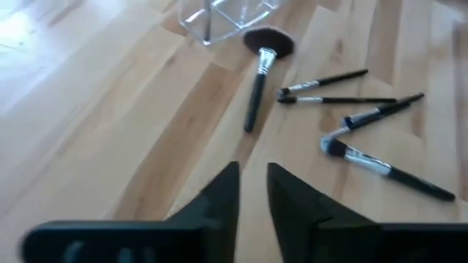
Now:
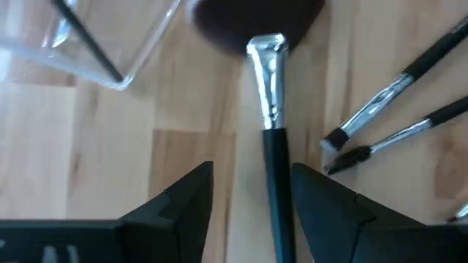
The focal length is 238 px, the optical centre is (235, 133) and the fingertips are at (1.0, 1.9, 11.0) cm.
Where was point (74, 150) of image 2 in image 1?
[170, 58]
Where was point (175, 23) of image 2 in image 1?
[236, 34]
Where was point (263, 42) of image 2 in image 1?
[267, 50]
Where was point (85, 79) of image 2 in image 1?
[192, 35]
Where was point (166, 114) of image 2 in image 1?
[218, 60]
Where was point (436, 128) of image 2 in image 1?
[325, 105]
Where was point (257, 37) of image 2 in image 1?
[264, 47]
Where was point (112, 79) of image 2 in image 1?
[204, 38]
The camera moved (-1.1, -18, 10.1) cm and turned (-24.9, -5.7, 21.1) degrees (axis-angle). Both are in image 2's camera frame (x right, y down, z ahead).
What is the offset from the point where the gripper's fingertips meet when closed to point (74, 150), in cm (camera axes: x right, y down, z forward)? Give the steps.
Match in image 1: (170, 58)
Lens distortion: small
Without the rotation = (170, 58) rotated by (24.9, 5.7, -21.1) degrees = (133, -41)
Disparity in y = -41 − 150 = -191 px
Pixels from centre = -41 − 133 = -174 px
Depth = (focal length × move down − pixels from centre × move ahead) / disparity = (238 × (-18) − (-174) × 10.1) / (-191) = (-4284 − (-1757.4)) / (-191) = -2526.6 / (-191) = 13.2 cm
Right of the camera ≈ -9.1 cm
Down from the camera ≈ 1.0 cm
Offset = (right, down, depth) − fingertips = (-9.1, 1.0, 13.2) − (1.0, 1.9, 11.0) = (-10.1, -0.9, 2.2) cm
Between the fingers? no
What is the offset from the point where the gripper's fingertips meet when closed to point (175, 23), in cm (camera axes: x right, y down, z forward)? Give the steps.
Match in image 1: (236, 34)
Lens distortion: small
Without the rotation = (236, 34) rotated by (24.9, 5.7, -21.1) degrees = (192, -118)
Disparity in y = -118 − 23 = -141 px
Pixels from centre = -118 − 133 = -251 px
Depth = (focal length × move down − pixels from centre × move ahead) / disparity = (238 × (-18) − (-251) × 10.1) / (-141) = (-4284 − (-2535.1)) / (-141) = -1748.9 / (-141) = 12.4 cm
Right of the camera = (x − centre x) × depth / focal length = (175 − 235) × 12.4 / 238 = -3.1 cm
Down from the camera = (y − centre y) × depth / focal length = (23 − 133) × 12.4 / 238 = -5.7 cm
Offset = (right, down, depth) − fingertips = (-3.1, -5.7, 12.4) − (1.0, 1.9, 11.0) = (-4.1, -7.6, 1.4) cm
Between the fingers? no
